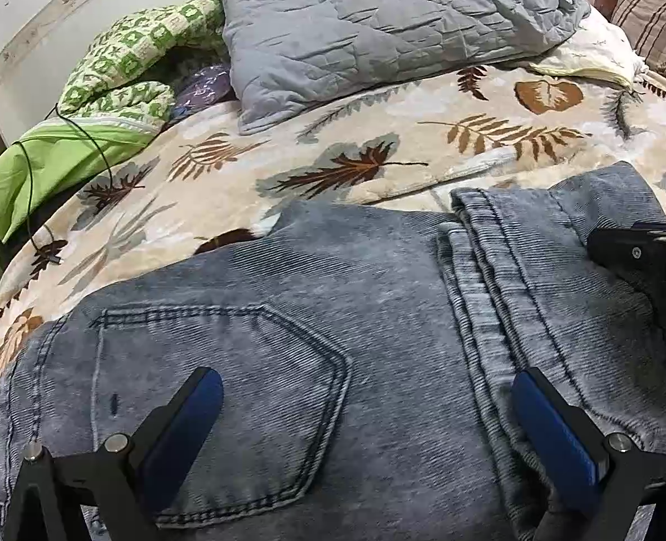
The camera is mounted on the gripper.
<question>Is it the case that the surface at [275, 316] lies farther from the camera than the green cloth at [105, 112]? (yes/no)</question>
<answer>No.</answer>
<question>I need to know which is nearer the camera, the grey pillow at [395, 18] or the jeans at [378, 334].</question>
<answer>jeans</answer>
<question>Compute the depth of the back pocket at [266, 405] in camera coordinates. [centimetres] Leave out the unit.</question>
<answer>13.2</answer>
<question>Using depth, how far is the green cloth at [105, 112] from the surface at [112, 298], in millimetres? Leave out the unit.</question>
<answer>474</answer>
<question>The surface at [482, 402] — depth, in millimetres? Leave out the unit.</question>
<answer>111</answer>
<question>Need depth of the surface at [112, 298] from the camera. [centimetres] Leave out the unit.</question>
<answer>17.2</answer>
